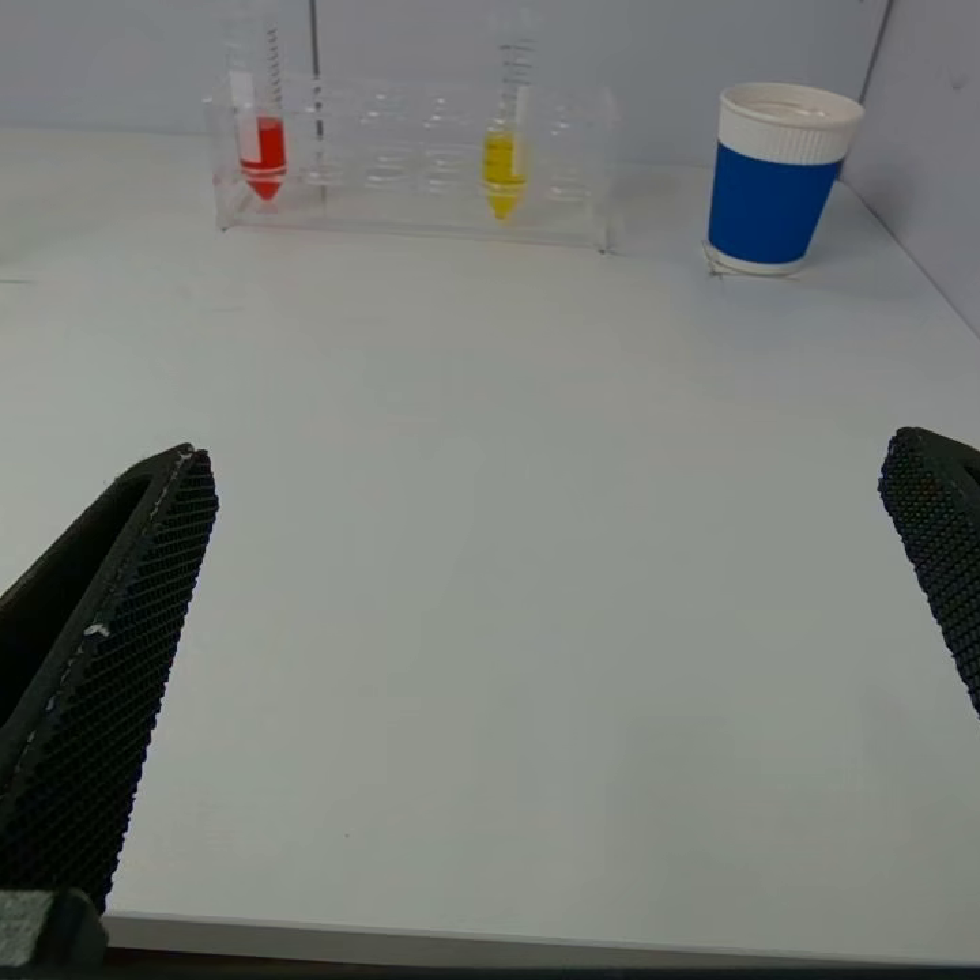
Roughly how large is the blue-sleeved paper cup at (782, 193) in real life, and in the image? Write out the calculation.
Physical size ~ 11.0 cm
Edge pixels: (774, 274), (794, 85)
Size in the image = sqrt((794 - 774)**2 + (274 - 85)**2) = 190 px
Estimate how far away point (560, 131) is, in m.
0.52
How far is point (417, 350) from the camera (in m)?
0.42
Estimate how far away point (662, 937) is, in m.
0.21
